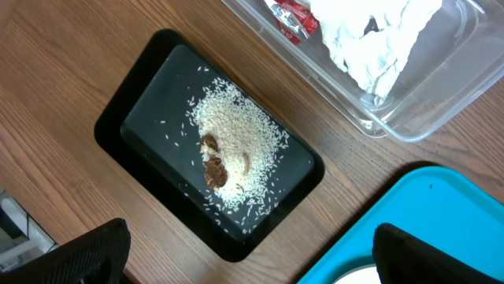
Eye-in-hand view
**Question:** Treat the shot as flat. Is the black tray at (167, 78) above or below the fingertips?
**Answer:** above

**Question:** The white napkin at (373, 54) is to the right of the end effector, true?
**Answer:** yes

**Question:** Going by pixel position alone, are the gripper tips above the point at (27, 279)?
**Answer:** yes

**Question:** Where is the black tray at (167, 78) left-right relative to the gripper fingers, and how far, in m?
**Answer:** 0.119 meters left

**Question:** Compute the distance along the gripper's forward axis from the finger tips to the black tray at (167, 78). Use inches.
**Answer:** 11.3 inches

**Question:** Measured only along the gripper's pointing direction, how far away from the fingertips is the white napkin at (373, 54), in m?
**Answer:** 0.224 meters

